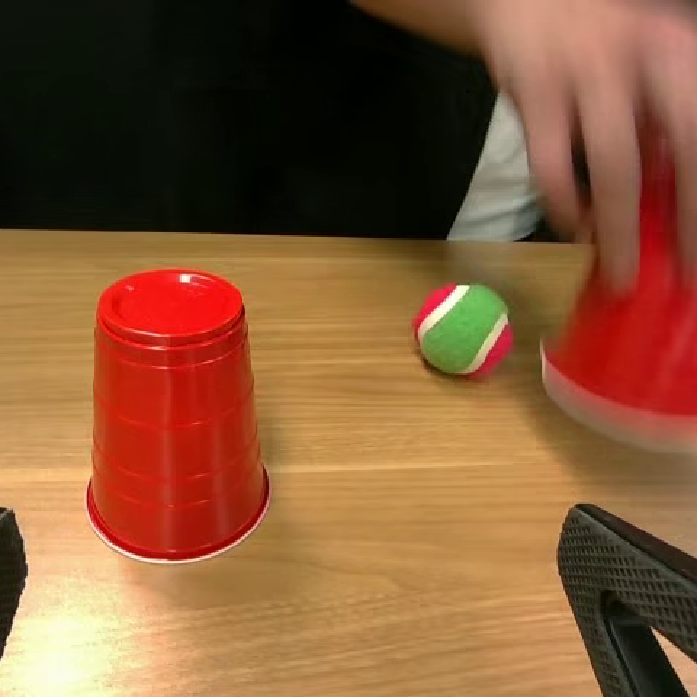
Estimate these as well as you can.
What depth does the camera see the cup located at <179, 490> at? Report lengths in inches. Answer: approximately 9.8 inches
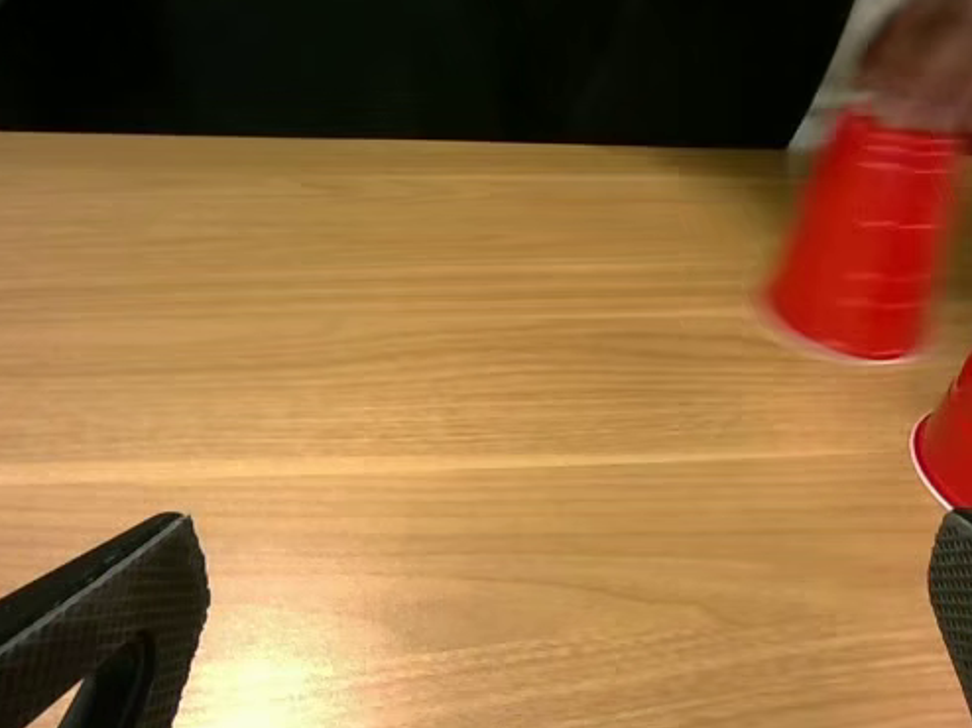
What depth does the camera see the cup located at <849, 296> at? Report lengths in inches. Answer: approximately 15.2 inches
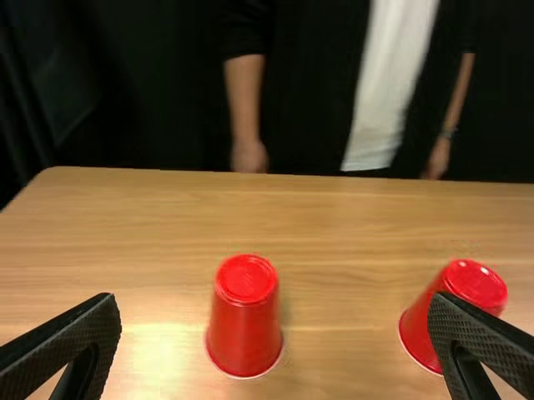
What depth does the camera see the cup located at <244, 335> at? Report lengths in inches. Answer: approximately 12.7 inches
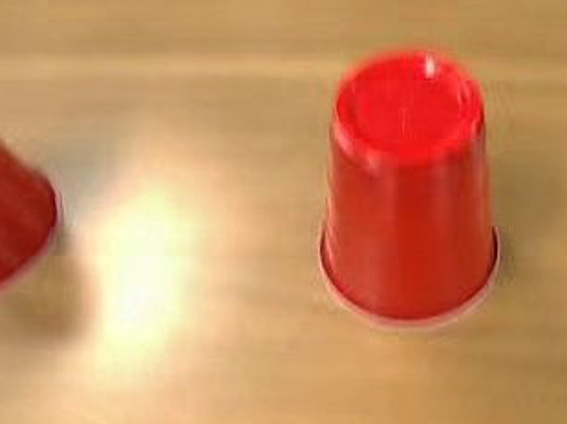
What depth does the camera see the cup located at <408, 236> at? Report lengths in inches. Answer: approximately 12.3 inches
